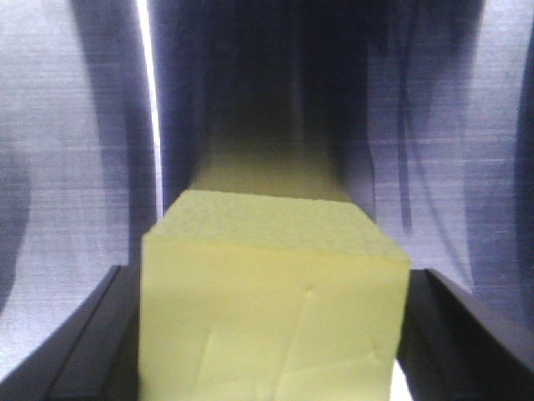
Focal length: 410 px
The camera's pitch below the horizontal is 76 degrees.
